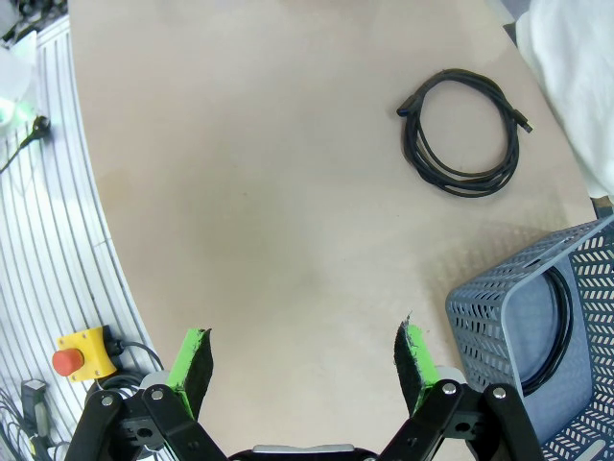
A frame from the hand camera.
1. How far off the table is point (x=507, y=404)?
~27.2 centimetres
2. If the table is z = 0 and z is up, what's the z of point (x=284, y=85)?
~0.0 centimetres
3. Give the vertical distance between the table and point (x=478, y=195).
~1.7 centimetres
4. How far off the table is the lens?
~35.2 centimetres
